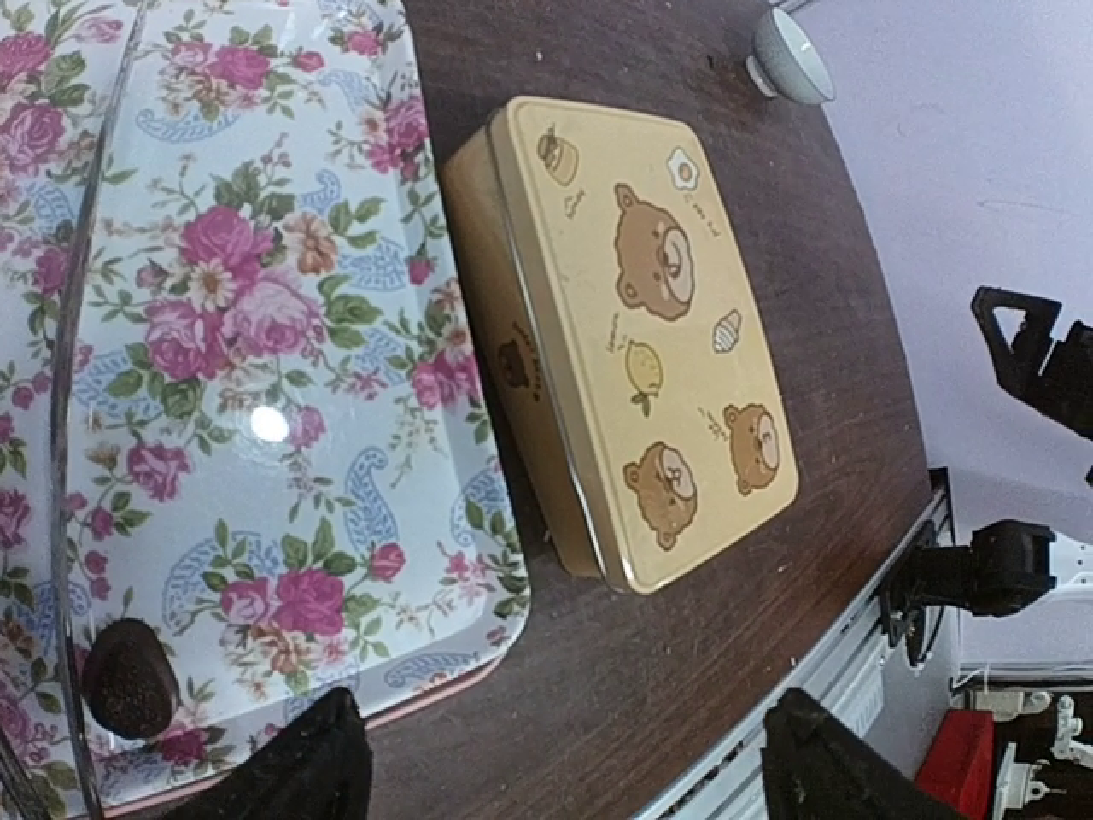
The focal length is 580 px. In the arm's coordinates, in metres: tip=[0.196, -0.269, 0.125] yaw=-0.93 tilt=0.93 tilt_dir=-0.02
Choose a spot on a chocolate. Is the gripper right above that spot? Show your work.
Chocolate: at (127, 679)
Spot straight below the gripper: (360, 648)
Offset right in the image ~ -0.077 m
Offset up in the image ~ -0.010 m
Image right, in the arm's axes = (cos(yaw), sin(yaw)) = (cos(-0.93), sin(-0.93)) = (0.598, -0.802)
Image up, in the arm's axes = (-sin(yaw), cos(yaw)) = (0.802, 0.598)
Move = offset right * image right + offset up * image up = -0.077 * (0.598, -0.802) + (-0.010) * (0.802, 0.598) = (-0.054, 0.056) m
New position = tip + move = (0.196, -0.269) + (-0.054, 0.056) = (0.142, -0.213) m
Distance to move = sqrt((-0.054)**2 + 0.056**2) = 0.078 m
Lined up (within 0.02 m)? 0.078 >= 0.02, so no
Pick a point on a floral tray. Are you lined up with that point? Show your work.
Floral tray: at (286, 499)
Spot straight below the gripper: (360, 648)
Offset right in the image ~ -0.029 m
Offset up in the image ~ 0.048 m
Image right, in the arm's axes = (cos(yaw), sin(yaw)) = (cos(-0.93), sin(-0.93)) = (0.598, -0.802)
Image up, in the arm's axes = (-sin(yaw), cos(yaw)) = (0.802, 0.598)
Move = offset right * image right + offset up * image up = -0.029 * (0.598, -0.802) + 0.048 * (0.802, 0.598) = (0.021, 0.052) m
New position = tip + move = (0.196, -0.269) + (0.021, 0.052) = (0.217, -0.217) m
Distance to move = sqrt(0.021**2 + 0.052**2) = 0.056 m
Lined up (within 0.02 m)? 0.056 >= 0.02, so no
